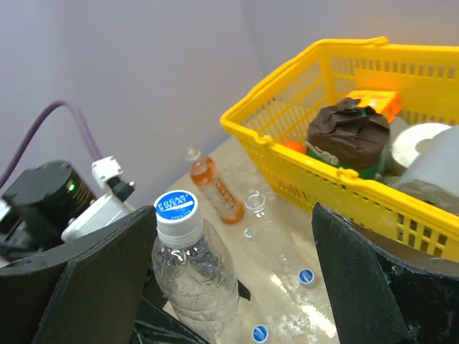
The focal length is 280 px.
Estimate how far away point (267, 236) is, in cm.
61.4
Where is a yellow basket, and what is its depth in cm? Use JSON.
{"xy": [276, 112], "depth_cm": 61.6}
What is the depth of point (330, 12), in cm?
61.1
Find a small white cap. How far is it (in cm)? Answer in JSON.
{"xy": [306, 276], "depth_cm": 50.8}
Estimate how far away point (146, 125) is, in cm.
79.0
